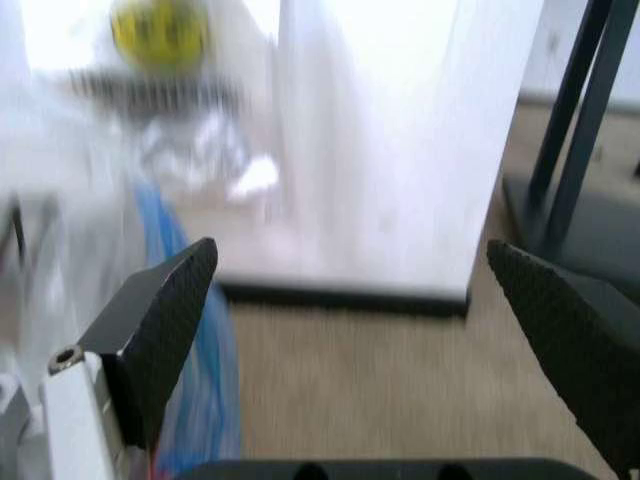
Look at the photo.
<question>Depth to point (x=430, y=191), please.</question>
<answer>21.6 inches</answer>
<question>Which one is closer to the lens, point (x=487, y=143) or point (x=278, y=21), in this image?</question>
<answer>point (x=278, y=21)</answer>
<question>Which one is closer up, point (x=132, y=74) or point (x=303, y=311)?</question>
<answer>point (x=132, y=74)</answer>
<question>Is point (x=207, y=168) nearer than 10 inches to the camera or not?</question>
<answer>no</answer>
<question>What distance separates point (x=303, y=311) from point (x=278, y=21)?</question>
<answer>14.7 inches</answer>
